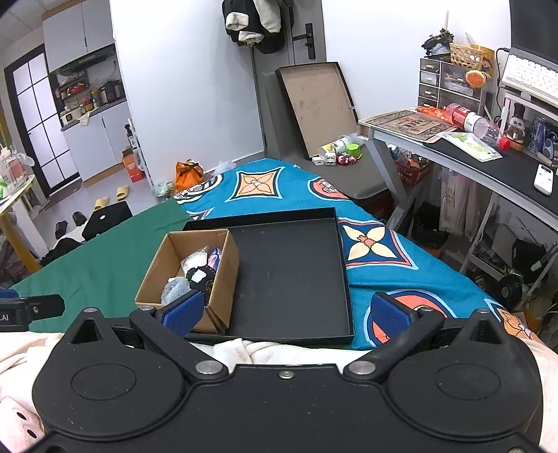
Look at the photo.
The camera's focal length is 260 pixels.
Question: So which is further, the patterned blue blanket located at (376,278) or point (494,267)? Reply in plain English.
Answer: Point (494,267), I'd say.

Question: Need the closer of the black tray located at (293,271) and point (345,315) to the camera. Reply in plain English.
Answer: Point (345,315), by the look of it.

Question: Estimate depth: point (379,75). Reply in plain English.
Answer: I'd say 89.2 centimeters.

Question: Could you estimate how far point (283,157) is from the camera? Reply in plain English.
Answer: Roughly 102.8 centimeters from the viewpoint.

Question: Which is nearer to us in this shot, point (474,121) or point (302,53)? Reply in plain English.
Answer: Closer: point (474,121)

